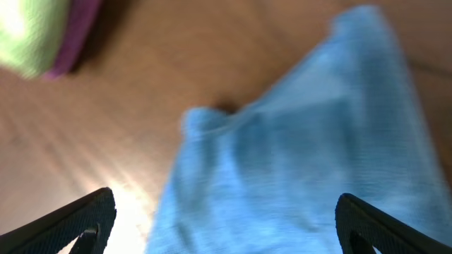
For the fingers to line up with the lime-green cloth at (x=33, y=18), the hand should shift one hundred thirty-three millimetres left.
The TCP, moving up or down in the tool frame to center on the lime-green cloth at (x=33, y=18), needs to go seventy-three millimetres up.
Along the gripper's pointing direction, the lime-green cloth at (x=33, y=18) lies ahead of the fingertips by one hundred two millimetres.
